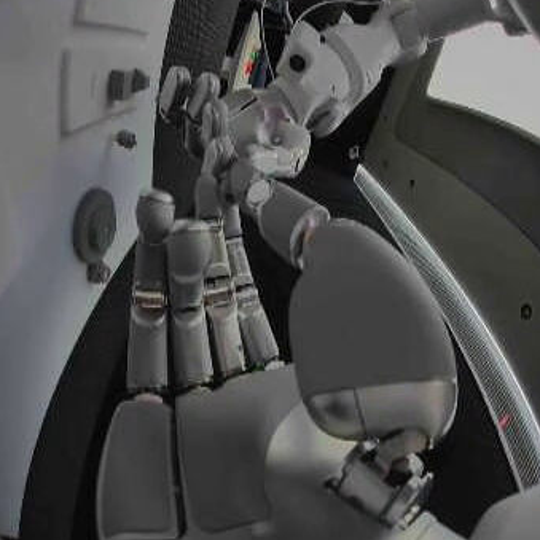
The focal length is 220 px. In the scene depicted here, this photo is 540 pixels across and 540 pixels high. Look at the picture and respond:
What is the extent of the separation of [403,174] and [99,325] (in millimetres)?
2231

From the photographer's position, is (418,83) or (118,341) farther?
(418,83)

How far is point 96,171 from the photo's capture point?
15.5cm

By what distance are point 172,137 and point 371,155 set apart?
2.468 meters

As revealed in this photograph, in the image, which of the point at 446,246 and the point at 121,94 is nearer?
the point at 121,94

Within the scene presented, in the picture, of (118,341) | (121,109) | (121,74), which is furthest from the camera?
(118,341)

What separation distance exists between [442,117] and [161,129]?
6.692ft

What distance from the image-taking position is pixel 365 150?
2.313 metres

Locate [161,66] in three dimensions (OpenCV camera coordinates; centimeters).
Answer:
(-14.5, -20.6, 20.6)

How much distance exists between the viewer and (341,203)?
1985 mm

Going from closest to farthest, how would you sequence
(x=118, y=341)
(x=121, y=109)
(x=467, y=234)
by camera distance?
1. (x=121, y=109)
2. (x=118, y=341)
3. (x=467, y=234)

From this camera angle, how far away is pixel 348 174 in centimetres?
247.4

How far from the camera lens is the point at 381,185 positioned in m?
2.010

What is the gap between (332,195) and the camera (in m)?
2.050

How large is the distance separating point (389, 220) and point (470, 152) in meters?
0.922

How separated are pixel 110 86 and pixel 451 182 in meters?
1.877

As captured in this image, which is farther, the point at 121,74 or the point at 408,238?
the point at 408,238

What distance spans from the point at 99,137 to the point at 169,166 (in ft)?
0.780

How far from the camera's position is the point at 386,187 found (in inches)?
76.53

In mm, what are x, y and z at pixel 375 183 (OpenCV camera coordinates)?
(1145, -737, 2080)

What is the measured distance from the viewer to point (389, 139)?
74.79 inches

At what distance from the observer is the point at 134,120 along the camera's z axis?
19.3cm

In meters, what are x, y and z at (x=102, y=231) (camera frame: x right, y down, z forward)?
(-0.160, -0.025, 0.169)
